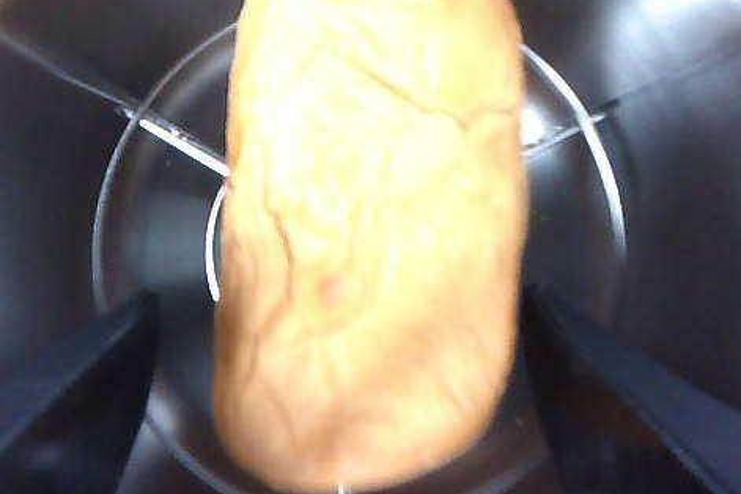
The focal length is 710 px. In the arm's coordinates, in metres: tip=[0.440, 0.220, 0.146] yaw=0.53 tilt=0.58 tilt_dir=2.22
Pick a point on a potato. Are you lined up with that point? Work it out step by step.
Potato: pixel (367, 200)
Going straight down, the gripper lands at: (345, 312)
Error right in the image ≈ 0.005 m
Error up in the image ≈ 0.016 m
Image right, in the arm's axes = (cos(yaw), sin(yaw)) = (cos(0.53), sin(0.53)) = (0.863, 0.506)
Image up, in the arm's axes = (-sin(yaw), cos(yaw)) = (-0.506, 0.863)
Move = error right * image right + error up * image up = 0.005 * (0.863, 0.506) + 0.016 * (-0.506, 0.863) = (-0.004, 0.016) m
Goal = tip + move = (0.440, 0.220) + (-0.004, 0.016) = (0.436, 0.236) m
Length of the move = sqrt((-0.004)^2 + 0.016^2) = 0.016 m
Lined up (within 0.02 m)? 0.016 < 0.02, so yes
